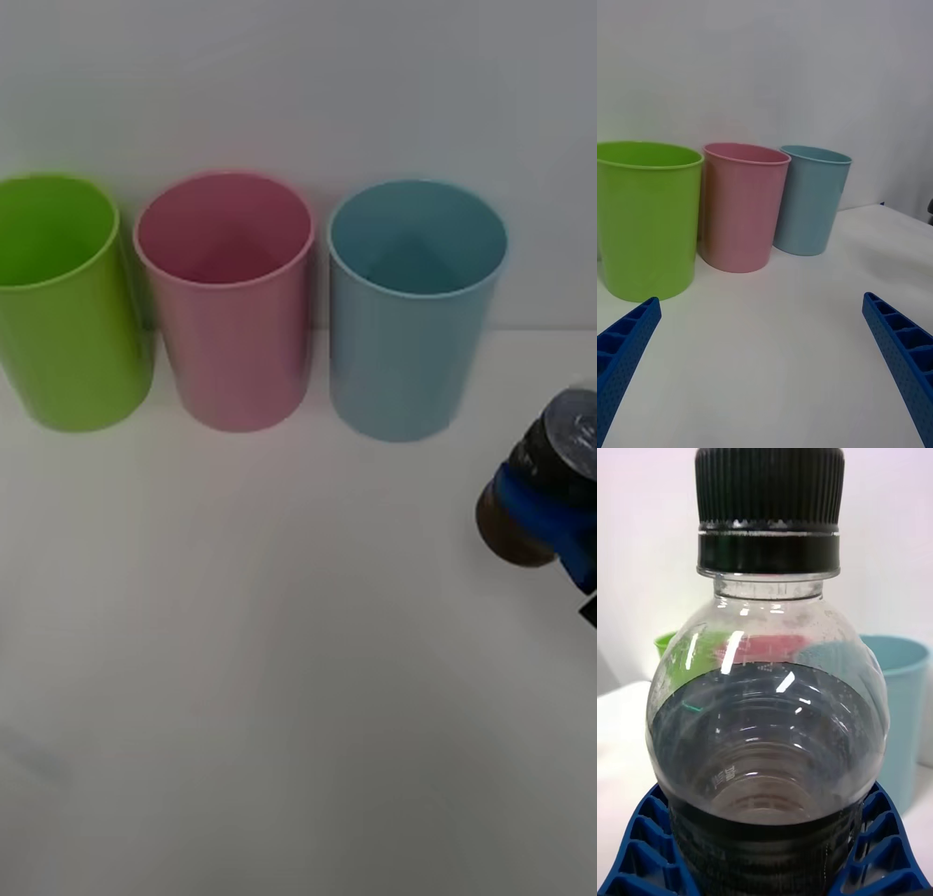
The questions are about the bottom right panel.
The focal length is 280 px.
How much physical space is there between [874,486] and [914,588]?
14.2 cm

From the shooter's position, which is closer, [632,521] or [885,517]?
[885,517]

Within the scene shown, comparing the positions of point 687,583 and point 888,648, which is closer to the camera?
point 888,648

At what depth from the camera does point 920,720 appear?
0.32 m

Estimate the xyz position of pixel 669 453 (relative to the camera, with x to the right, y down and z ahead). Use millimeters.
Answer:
(-187, -444, 547)

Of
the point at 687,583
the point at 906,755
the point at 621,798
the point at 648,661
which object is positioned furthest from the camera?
the point at 648,661

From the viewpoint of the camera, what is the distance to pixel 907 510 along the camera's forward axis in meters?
0.34

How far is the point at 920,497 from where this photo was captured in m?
0.33

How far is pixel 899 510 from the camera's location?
1.128ft

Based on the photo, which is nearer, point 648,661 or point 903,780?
point 903,780

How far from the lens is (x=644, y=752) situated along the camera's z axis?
1.932ft

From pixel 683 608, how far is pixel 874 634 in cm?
47.2

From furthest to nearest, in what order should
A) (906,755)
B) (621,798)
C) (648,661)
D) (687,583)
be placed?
(648,661) → (687,583) → (621,798) → (906,755)

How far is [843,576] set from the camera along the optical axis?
41.6cm

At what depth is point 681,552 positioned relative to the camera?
24.66 inches

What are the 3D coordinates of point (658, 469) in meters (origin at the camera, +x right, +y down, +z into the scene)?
(-0.220, -0.437, 0.579)

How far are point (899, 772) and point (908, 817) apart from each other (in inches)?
3.41

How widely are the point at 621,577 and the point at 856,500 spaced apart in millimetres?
734

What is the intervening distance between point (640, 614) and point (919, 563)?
2.492 ft

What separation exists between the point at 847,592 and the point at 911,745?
0.24 metres

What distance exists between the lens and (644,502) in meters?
0.64

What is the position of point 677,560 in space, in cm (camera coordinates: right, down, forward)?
(-19.8, -26.7, 64.2)

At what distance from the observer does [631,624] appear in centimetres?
89.8
